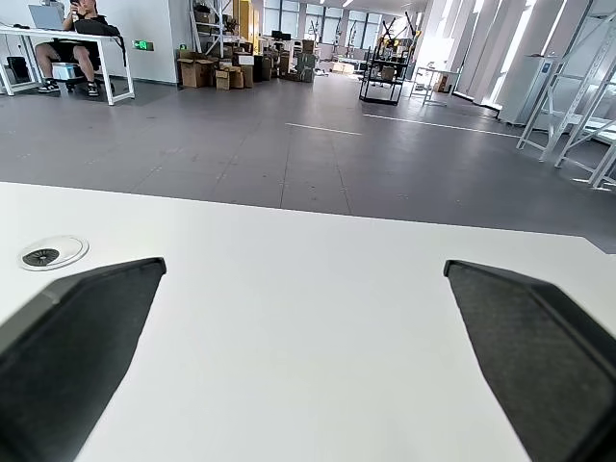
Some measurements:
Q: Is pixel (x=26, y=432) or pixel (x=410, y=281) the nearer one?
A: pixel (x=26, y=432)
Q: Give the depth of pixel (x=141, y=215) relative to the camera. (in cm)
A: 37.3
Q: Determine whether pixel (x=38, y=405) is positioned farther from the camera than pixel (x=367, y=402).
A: no
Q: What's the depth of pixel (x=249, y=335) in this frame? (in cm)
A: 24.3
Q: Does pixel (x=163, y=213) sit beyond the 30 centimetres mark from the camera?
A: yes
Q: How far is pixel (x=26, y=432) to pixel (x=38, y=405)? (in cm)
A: 0.4
